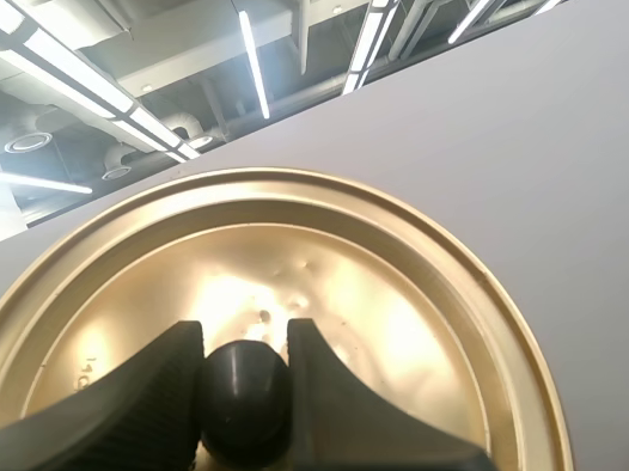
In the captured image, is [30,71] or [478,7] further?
[478,7]

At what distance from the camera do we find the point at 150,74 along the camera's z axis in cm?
373.9

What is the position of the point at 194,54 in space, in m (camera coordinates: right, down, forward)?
(-0.966, -1.455, 3.698)

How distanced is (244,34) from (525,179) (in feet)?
11.06

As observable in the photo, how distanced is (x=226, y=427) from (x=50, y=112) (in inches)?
159.48

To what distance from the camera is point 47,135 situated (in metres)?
3.67

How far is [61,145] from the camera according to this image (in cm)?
396.7

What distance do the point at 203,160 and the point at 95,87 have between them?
271.0 centimetres

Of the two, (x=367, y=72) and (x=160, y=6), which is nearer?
(x=160, y=6)

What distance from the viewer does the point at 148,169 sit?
4.22 metres

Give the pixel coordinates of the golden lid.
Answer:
(413,310)

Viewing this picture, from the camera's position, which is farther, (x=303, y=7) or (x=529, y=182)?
(x=303, y=7)

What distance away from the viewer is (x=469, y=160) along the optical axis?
0.52 m

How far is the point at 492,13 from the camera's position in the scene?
457.5cm

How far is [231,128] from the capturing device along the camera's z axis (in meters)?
4.50

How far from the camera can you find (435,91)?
52.1 centimetres

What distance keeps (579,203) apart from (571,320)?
12.9 centimetres

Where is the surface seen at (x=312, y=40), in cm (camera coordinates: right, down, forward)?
(-2.1, -191.3, 454.4)
